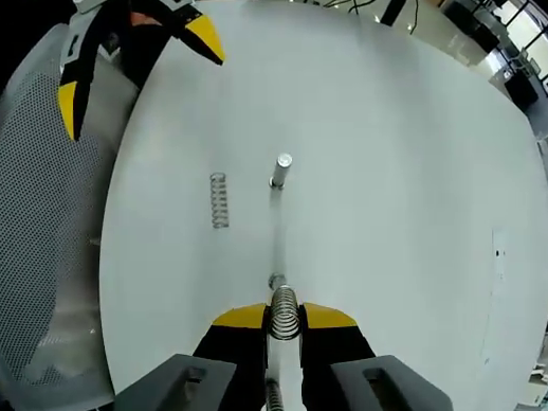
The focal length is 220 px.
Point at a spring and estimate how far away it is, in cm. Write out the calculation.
Location: (219, 188)
Opposite edges: (217, 172), (220, 226)
Apparent span = √((220 − 217)² + (226 − 172)²) = 54 px
True span ≈ 5.5 cm
Depth = focal length × true span / apparent span = 220 × 5.5 / 54 = 22.4 cm
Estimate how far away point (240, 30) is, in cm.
27.7
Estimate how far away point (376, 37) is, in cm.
31.2
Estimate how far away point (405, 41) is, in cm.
32.7
